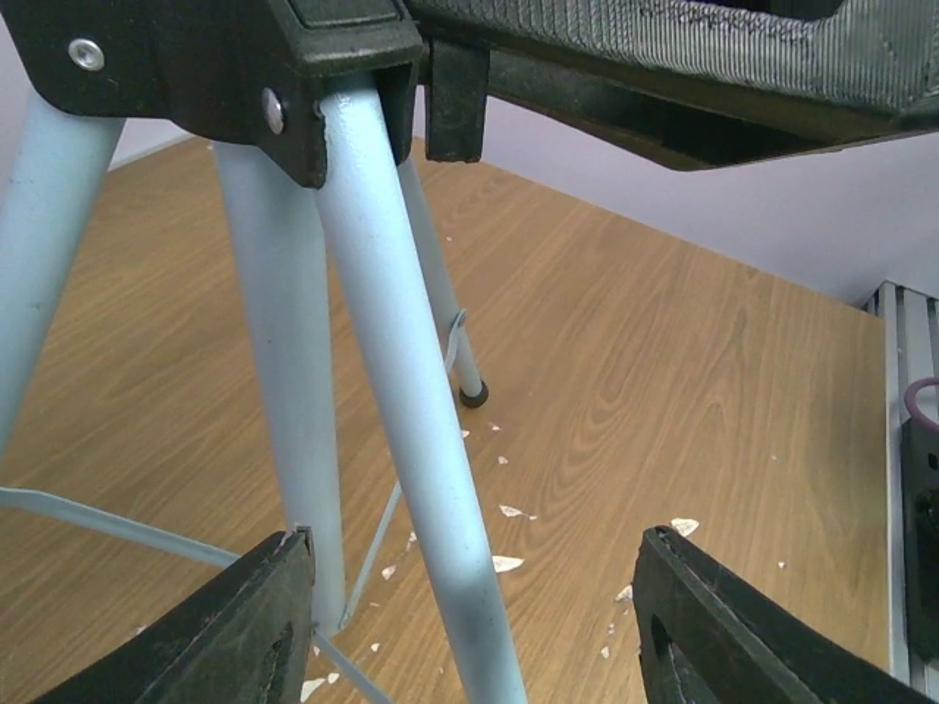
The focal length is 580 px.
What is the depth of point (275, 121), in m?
0.086
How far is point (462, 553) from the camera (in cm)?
10.3
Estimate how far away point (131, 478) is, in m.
0.327
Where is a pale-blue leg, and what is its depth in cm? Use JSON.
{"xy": [363, 211], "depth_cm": 8.6}
